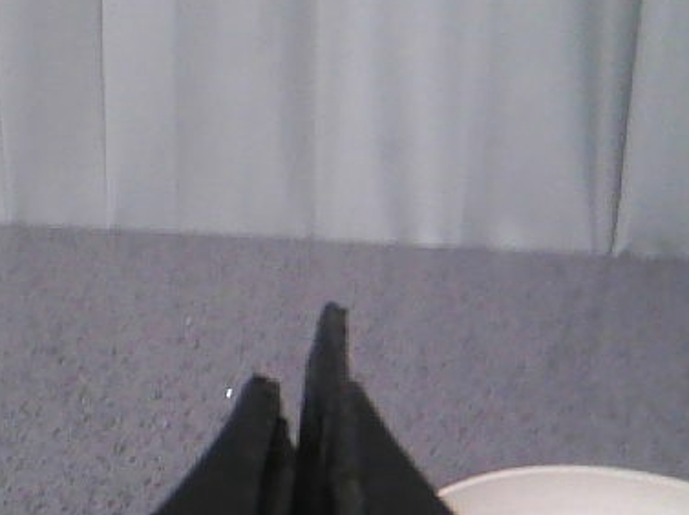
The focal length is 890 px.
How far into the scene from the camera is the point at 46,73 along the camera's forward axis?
0.737 m

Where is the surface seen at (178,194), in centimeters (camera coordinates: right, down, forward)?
(-14.5, -5.5, 77.4)

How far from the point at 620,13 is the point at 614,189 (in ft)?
0.473

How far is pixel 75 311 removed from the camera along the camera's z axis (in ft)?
2.037

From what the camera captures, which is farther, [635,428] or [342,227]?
[342,227]

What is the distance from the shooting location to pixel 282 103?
74.4 cm

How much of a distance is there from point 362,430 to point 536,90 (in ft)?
2.201

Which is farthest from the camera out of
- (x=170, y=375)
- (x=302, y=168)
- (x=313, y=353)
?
(x=302, y=168)

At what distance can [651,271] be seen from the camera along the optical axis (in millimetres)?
749

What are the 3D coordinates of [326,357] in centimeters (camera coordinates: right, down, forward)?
(-0.3, 1.4, 12.5)

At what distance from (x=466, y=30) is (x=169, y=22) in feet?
0.791

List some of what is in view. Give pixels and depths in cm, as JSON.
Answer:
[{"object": "curtain", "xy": [276, 26], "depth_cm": 72.2}]

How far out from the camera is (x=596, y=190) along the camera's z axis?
2.518 ft

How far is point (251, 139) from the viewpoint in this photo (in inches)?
29.77

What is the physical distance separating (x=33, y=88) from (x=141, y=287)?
0.692ft

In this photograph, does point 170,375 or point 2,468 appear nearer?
point 2,468

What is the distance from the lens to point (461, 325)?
63.0 centimetres

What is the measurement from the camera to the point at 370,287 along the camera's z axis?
2.255ft
